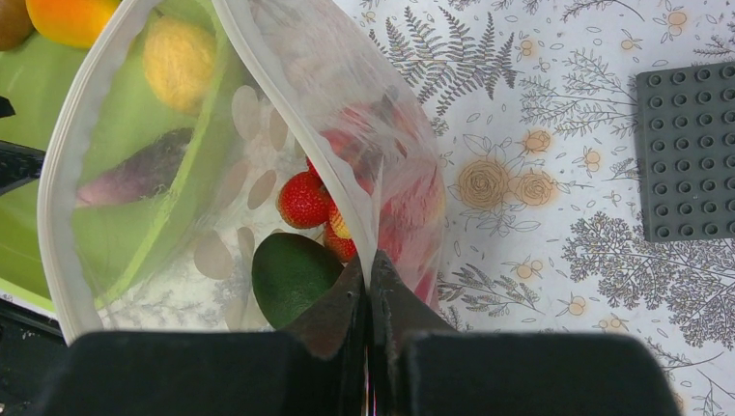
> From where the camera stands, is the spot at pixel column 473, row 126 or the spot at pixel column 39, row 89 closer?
The spot at pixel column 473, row 126.
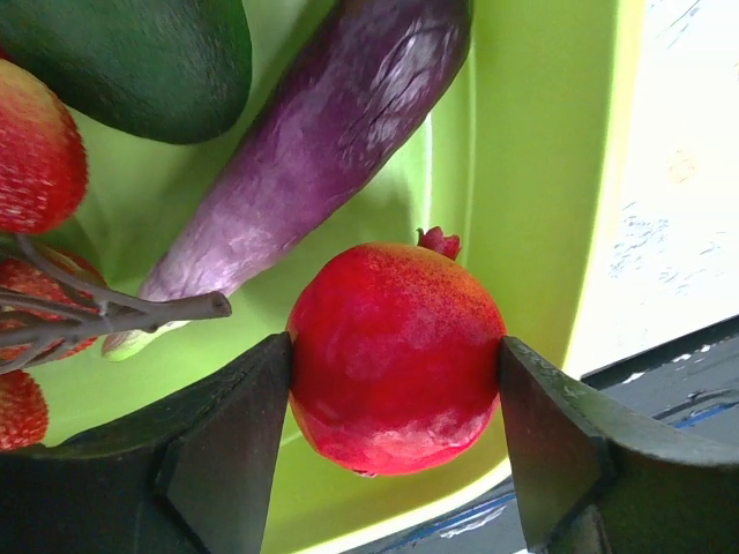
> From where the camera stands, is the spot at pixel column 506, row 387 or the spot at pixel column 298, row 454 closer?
The spot at pixel column 506, row 387.
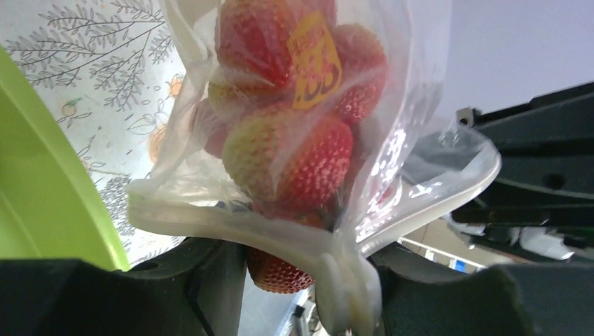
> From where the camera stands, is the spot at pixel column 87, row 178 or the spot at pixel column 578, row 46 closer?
The spot at pixel column 87, row 178.
